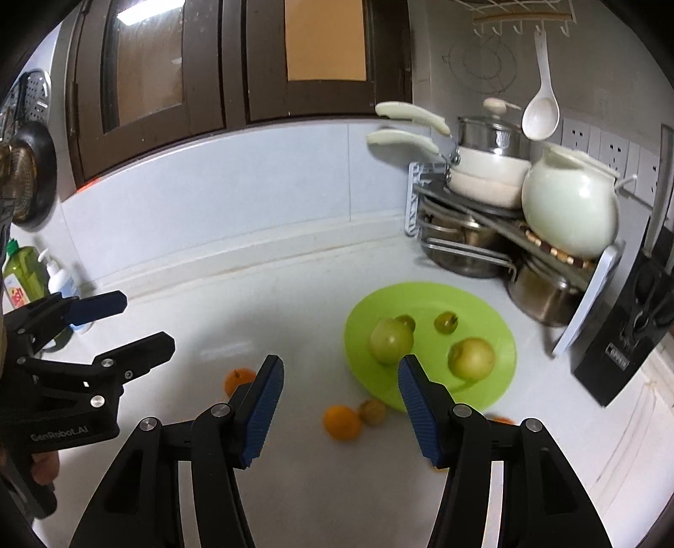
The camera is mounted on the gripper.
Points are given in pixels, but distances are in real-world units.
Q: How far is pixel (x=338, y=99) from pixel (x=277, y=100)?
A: 12 centimetres
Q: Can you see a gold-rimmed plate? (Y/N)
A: N
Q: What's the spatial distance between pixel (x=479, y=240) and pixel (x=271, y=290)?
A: 35 centimetres
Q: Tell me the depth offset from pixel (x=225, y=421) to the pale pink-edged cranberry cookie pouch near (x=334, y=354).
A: pale pink-edged cranberry cookie pouch not visible
